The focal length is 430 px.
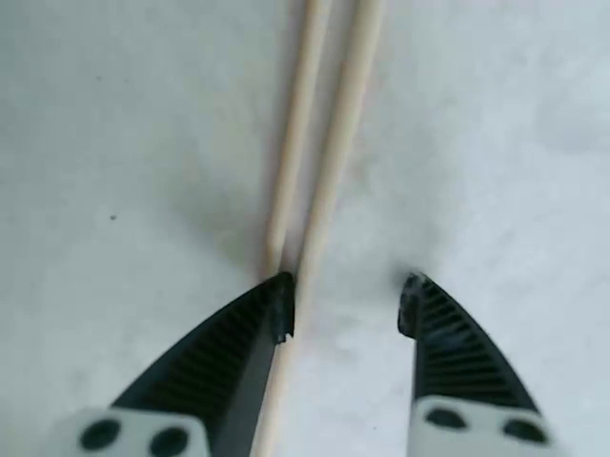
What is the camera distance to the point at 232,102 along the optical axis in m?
0.119

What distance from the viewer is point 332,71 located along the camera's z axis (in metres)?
0.113

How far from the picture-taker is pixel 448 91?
113 millimetres

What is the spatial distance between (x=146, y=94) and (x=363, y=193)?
0.067 meters

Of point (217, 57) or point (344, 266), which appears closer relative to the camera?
point (217, 57)

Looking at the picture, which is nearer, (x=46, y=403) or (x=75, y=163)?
(x=75, y=163)

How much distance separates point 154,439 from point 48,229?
0.095 m

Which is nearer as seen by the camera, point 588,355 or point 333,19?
point 333,19

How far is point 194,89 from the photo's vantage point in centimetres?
11.8

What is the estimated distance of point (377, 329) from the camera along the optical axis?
0.150 m

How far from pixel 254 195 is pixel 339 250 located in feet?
0.105

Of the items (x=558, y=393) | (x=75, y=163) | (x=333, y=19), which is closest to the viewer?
(x=333, y=19)

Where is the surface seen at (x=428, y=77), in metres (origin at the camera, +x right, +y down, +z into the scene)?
(0.033, -0.037, 0.112)

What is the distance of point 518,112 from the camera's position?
114 millimetres

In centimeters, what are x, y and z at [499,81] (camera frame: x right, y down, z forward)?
(5.1, -3.6, 11.1)

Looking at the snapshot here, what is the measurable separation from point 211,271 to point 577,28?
0.404 ft

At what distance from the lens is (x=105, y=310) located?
156 mm

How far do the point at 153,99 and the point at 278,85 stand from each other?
0.035 metres

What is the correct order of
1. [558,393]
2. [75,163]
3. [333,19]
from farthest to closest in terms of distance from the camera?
[558,393]
[75,163]
[333,19]

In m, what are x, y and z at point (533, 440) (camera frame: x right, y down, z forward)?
(0.040, 0.038, 0.075)

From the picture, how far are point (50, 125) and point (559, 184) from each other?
0.479 feet

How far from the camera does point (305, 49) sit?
11.1 cm

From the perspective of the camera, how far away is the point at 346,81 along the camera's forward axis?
113 mm
